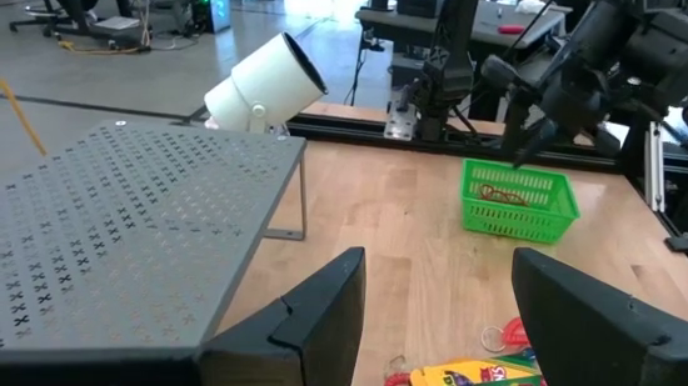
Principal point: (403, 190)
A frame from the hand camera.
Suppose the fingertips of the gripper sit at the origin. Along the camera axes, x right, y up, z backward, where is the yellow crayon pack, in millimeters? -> (68, -141, -223)
